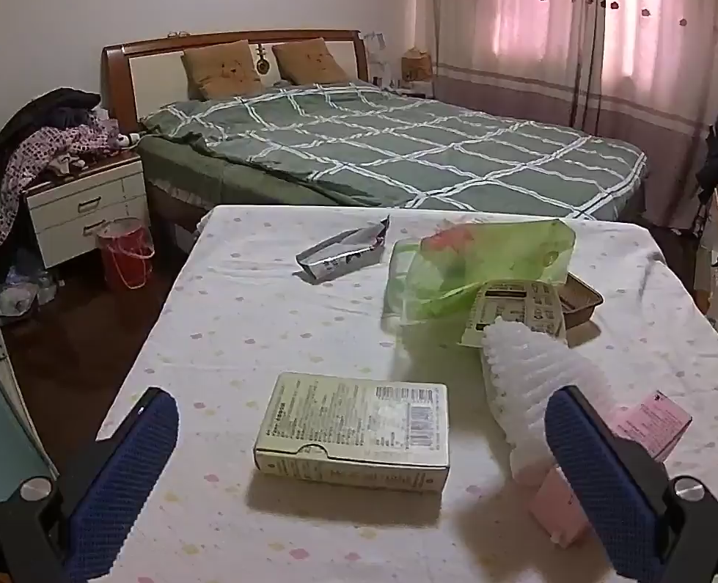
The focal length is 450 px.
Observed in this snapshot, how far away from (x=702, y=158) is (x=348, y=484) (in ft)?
10.23

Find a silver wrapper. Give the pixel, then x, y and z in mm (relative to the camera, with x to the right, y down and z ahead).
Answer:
(345, 250), at (-15, -46, 502)

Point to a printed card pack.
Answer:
(520, 312)

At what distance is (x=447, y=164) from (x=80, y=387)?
1488mm

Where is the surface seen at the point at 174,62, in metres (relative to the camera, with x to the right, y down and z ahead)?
(-0.998, -1.222, 2.056)

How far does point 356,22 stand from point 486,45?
3.347 feet

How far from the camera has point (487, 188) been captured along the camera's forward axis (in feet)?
4.22

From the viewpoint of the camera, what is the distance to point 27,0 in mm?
1366

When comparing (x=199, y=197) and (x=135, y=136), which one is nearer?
(x=199, y=197)

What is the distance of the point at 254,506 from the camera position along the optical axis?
0.830 feet

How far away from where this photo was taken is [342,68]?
2953 millimetres

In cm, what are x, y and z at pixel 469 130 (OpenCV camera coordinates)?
(54.3, -78.3, 205.6)

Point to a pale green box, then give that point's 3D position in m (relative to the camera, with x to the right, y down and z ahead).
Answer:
(355, 433), at (-0.002, 0.088, 0.271)

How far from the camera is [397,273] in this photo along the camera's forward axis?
424 millimetres

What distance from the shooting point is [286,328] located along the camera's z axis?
40.8cm

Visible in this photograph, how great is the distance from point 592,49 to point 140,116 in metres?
2.91

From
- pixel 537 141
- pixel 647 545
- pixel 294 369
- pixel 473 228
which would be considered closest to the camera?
pixel 647 545

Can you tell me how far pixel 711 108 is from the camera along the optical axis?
208.3 cm

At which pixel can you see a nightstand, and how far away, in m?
(85, 212), 1.703 m

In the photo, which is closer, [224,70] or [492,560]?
[492,560]

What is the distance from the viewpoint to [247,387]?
34.2 centimetres

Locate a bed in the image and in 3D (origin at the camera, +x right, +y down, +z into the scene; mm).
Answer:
(397,147), at (151, -568, 1711)

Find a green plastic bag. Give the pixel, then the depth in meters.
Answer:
[470, 264], 0.336 meters
